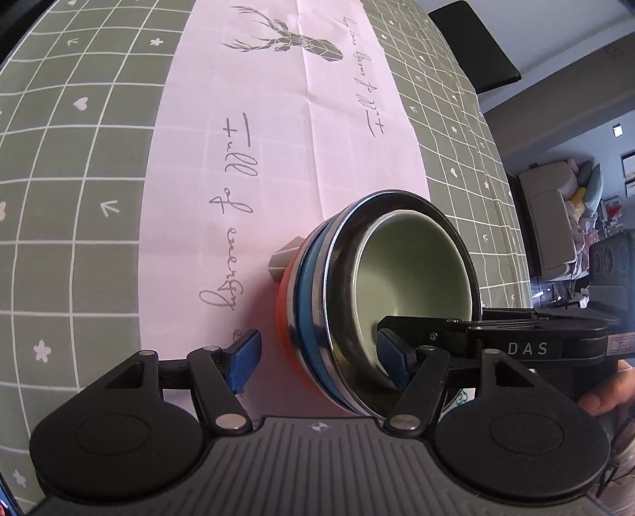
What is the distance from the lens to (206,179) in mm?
203

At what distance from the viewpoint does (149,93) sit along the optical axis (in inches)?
7.45

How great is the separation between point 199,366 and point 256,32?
354 millimetres

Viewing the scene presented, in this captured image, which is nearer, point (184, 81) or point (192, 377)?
point (192, 377)

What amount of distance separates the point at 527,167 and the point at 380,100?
2.602m

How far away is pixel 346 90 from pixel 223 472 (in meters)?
0.363

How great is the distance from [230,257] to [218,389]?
14.1cm

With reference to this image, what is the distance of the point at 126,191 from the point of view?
0.560ft

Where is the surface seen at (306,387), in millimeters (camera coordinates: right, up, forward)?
(-9, -90, 206)

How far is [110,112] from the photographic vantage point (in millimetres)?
170

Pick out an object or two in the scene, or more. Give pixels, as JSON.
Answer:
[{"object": "worktop", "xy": [71, 167]}]

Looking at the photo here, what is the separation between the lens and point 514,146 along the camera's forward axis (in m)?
2.005

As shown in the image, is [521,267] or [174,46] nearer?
[174,46]

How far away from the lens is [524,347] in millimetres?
113

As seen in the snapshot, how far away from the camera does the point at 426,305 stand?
0.183m

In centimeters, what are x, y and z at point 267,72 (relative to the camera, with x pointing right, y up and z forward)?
(-5.2, 19.7, 25.4)

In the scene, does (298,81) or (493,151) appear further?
(493,151)

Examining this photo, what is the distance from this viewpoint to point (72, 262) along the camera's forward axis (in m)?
0.143
